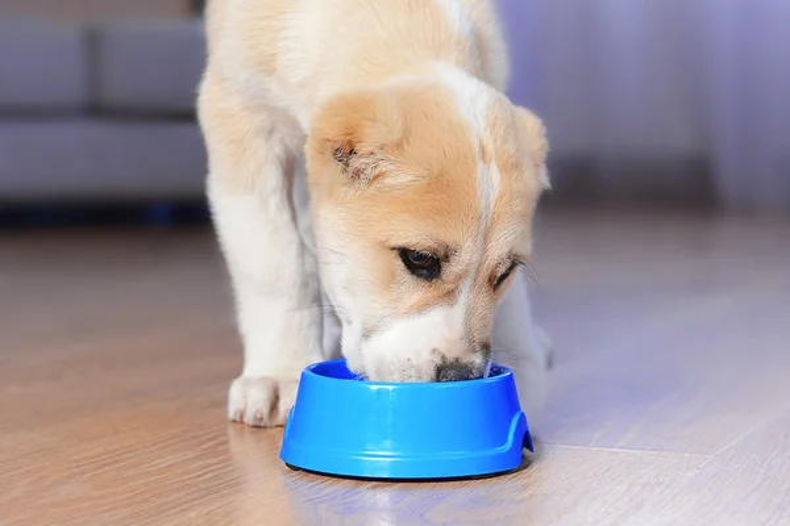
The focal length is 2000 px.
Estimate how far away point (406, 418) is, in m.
1.293
